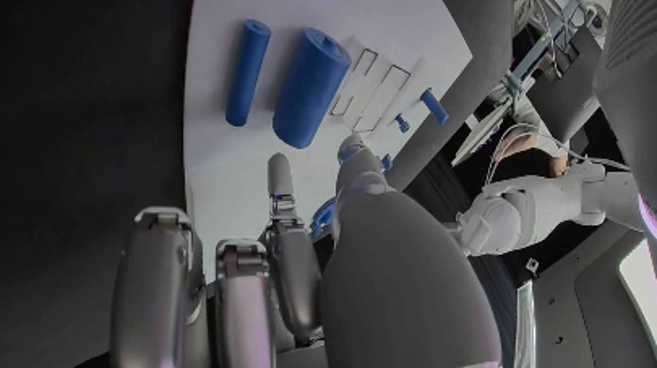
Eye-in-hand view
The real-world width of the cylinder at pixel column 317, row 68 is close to 1 inch.
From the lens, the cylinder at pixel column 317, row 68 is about 4 inches away.
